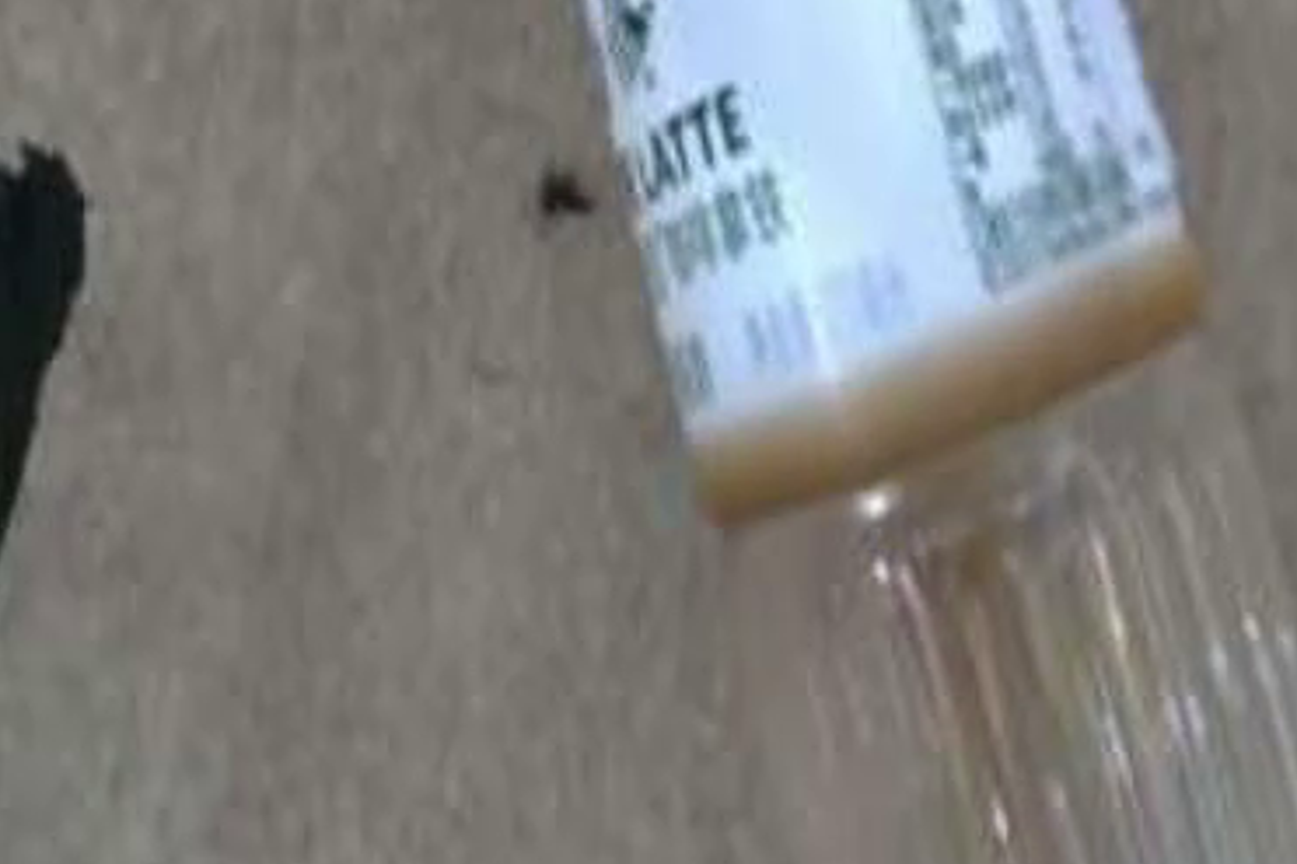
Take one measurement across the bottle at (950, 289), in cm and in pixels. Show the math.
True size ≈ 5.0 cm
Edges: (669, 364), (1183, 227)
Size in pixels = √((1183 − 669)² + (364 − 227)²) = 532 px
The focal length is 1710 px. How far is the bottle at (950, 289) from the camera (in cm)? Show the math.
Depth = focal length × true size / size in pixels = 1710 × 5.0 / 532 = 16.1 cm
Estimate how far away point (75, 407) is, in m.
0.205
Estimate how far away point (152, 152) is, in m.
0.208
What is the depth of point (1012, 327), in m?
0.155
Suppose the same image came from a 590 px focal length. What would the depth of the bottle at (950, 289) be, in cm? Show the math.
Depth = focal length × true size / size in pixels = 590 × 5.0 / 532 = 5.5 cm
